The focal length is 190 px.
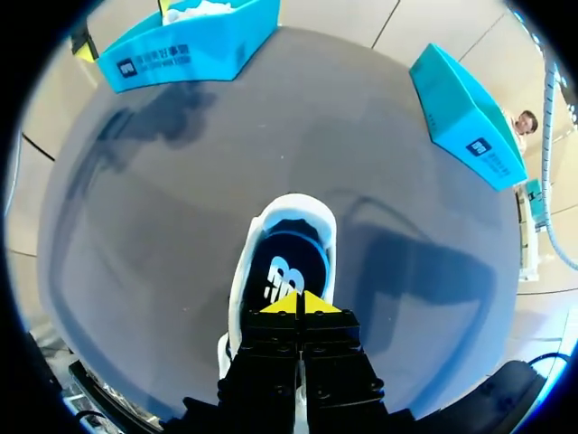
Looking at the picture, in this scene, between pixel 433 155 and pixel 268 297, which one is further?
pixel 433 155

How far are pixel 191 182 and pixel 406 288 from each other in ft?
1.096

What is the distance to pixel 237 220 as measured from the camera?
0.215 meters

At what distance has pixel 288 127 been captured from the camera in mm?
250

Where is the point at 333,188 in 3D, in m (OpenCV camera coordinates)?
(0.042, -0.044, 0.244)

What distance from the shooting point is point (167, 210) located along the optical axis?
0.658 ft

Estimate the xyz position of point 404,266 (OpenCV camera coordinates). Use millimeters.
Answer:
(148, 63, 242)

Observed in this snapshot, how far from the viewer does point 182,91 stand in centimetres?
23.4

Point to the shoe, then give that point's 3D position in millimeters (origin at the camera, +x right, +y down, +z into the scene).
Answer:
[244, 271], at (-40, 35, 126)

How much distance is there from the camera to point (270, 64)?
0.275 metres

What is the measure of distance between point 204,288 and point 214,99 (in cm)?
28.4

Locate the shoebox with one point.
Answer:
[181,44]

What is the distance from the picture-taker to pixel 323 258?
11.8cm

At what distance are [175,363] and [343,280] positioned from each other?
0.855ft

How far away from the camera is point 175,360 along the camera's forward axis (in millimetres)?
162

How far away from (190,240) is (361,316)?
0.775ft

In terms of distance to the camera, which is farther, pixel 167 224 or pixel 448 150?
pixel 448 150

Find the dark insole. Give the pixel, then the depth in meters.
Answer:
(286, 262), 0.127 meters

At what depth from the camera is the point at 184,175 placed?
0.696 ft
